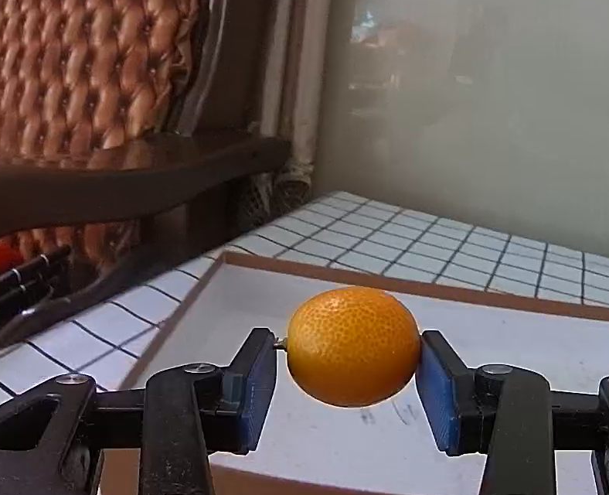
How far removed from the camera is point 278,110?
776mm

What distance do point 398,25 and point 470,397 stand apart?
0.706m

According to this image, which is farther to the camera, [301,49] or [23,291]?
[301,49]

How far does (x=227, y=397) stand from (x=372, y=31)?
0.720 meters

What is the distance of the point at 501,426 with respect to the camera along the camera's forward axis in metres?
0.081

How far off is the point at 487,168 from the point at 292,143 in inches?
10.42

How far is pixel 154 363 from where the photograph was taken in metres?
0.292

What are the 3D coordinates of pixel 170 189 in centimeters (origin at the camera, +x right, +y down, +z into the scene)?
(-13.0, -5.4, 54.9)

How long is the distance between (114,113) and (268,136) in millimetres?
196

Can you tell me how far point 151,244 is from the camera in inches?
26.29

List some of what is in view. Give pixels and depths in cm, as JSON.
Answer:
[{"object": "small orange kumquat", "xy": [354, 346], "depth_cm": 13.6}, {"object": "wooden sofa", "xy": [39, 73], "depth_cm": 73.3}, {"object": "white shallow tray", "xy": [542, 336], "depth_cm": 39.4}]

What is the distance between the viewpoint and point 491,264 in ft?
1.908

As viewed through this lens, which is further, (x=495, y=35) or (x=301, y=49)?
(x=301, y=49)

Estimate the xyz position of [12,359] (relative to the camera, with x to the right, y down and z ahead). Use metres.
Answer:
(-0.183, 0.072, 0.325)

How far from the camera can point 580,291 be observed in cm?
53.7

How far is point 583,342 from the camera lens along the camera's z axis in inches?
15.36

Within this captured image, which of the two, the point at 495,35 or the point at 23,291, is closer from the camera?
the point at 23,291

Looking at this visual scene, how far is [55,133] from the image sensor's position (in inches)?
27.93
